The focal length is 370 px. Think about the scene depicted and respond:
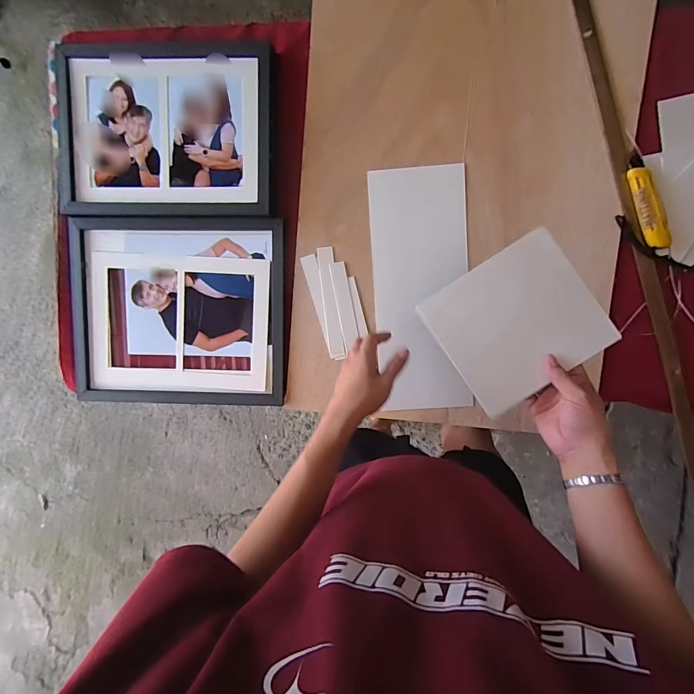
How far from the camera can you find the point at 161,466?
1455 millimetres

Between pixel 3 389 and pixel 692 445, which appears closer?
pixel 692 445

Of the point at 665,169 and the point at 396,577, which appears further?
the point at 665,169

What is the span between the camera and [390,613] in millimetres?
254

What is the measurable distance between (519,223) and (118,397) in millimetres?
752

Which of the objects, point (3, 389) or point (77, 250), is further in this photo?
point (3, 389)

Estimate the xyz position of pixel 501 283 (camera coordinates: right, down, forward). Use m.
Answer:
(0.205, -0.085, 0.492)

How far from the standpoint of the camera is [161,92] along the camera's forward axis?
58.5 cm

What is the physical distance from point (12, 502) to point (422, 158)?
1976 millimetres

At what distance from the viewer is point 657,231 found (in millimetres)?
569

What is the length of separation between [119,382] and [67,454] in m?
1.113

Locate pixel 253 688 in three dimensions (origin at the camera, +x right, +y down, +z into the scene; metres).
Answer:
(-0.053, 0.194, 0.210)

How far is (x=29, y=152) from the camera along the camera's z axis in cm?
135.7

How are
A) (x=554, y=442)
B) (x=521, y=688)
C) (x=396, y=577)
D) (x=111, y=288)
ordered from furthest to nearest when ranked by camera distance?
(x=111, y=288) → (x=554, y=442) → (x=396, y=577) → (x=521, y=688)

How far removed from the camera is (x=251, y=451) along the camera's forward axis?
4.650 ft

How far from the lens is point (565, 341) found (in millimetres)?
477

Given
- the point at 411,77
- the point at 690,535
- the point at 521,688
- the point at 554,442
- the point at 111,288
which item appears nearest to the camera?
the point at 521,688

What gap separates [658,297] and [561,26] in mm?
442

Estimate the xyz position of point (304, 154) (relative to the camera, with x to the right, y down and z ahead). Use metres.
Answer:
(-0.069, -0.312, 0.598)

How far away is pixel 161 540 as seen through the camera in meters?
1.490

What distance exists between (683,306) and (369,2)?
0.671 metres

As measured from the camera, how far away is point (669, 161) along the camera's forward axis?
1.884 feet

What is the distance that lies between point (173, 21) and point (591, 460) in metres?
1.784
